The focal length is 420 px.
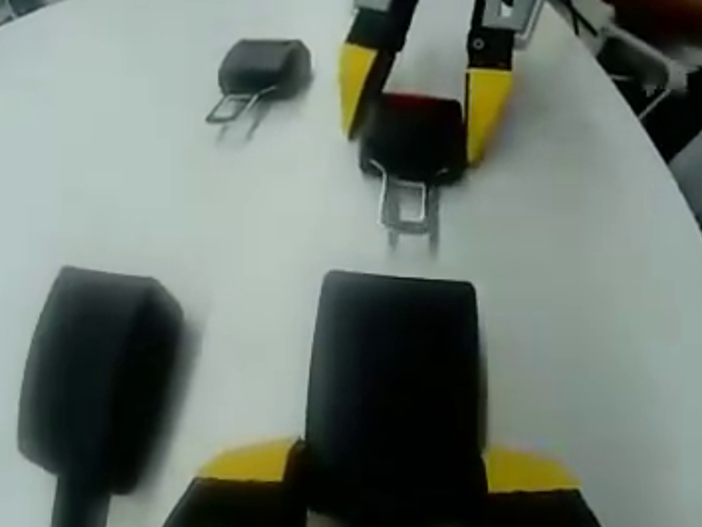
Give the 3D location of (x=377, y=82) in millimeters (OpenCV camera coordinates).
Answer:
(13, -97, 209)

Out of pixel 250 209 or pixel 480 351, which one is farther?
pixel 250 209

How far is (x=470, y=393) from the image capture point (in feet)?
0.333

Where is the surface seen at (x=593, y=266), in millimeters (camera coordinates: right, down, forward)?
(108, 2, 165)

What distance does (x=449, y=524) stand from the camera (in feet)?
0.337

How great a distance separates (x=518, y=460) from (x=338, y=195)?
138mm

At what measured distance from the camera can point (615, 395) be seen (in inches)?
5.08

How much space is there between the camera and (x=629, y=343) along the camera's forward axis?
0.141m

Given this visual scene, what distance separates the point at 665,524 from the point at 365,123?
21.5 cm

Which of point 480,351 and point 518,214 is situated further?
point 518,214

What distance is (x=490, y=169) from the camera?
203mm

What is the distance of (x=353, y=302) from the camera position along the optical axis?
118 mm

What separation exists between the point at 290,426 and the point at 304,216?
9.2 centimetres

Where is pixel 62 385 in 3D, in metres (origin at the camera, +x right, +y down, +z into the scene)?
(-0.091, 0.039, 0.105)

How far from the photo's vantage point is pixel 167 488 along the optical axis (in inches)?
4.52

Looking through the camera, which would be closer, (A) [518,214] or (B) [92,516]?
(B) [92,516]

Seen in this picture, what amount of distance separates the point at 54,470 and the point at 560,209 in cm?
23.6

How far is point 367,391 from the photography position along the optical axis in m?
0.103

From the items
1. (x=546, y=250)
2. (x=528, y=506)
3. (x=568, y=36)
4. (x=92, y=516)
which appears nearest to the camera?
(x=528, y=506)

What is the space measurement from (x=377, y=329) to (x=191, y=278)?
91mm

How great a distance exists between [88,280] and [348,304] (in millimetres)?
94

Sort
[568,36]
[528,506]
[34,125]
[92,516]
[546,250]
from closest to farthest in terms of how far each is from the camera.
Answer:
[528,506] → [92,516] → [546,250] → [34,125] → [568,36]

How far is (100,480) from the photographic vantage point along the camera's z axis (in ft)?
0.330
